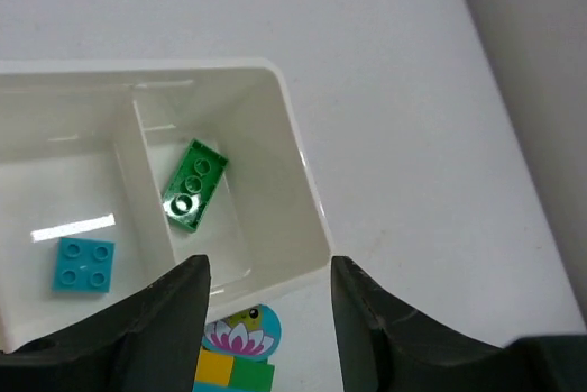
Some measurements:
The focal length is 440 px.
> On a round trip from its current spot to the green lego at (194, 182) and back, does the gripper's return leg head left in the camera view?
no
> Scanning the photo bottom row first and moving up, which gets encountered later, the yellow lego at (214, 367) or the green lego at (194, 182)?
the green lego
